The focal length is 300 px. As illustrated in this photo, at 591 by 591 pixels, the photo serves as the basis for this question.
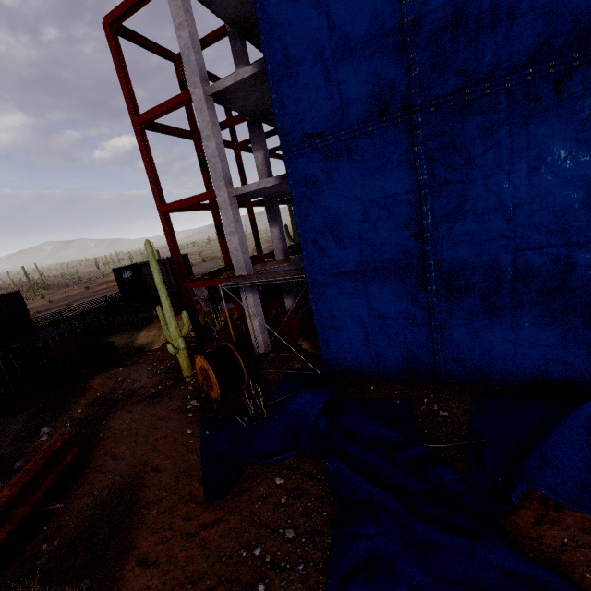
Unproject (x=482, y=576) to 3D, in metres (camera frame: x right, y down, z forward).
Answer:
(2.89, 4.34, 4.56)

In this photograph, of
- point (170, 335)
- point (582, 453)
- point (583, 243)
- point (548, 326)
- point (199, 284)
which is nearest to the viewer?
point (582, 453)

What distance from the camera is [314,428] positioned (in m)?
8.51

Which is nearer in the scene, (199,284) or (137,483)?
(137,483)

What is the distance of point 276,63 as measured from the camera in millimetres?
8742

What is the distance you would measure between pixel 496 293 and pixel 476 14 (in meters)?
6.64

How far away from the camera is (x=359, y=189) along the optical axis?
8836 millimetres

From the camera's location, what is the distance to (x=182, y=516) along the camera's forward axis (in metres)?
6.72

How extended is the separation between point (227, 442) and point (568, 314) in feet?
32.6

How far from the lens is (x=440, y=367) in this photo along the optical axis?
371 inches

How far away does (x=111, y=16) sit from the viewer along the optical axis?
41.5 ft

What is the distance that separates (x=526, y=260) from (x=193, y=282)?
1359 centimetres

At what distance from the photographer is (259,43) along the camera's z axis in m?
16.1

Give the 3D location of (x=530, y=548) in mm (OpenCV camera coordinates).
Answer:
(3865, 4168, 4859)

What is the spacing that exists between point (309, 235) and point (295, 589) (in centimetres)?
853

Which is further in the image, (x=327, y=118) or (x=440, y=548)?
(x=327, y=118)

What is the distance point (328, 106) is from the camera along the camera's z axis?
852cm

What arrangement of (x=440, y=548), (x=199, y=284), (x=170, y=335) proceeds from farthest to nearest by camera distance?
(x=199, y=284), (x=170, y=335), (x=440, y=548)

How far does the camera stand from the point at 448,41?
7.04 m

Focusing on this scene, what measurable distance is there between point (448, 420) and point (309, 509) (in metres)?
4.19

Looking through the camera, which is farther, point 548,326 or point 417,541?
point 548,326

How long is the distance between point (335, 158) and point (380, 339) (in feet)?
19.5

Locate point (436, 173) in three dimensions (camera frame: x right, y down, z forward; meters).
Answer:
(3.77, -3.28, 7.92)
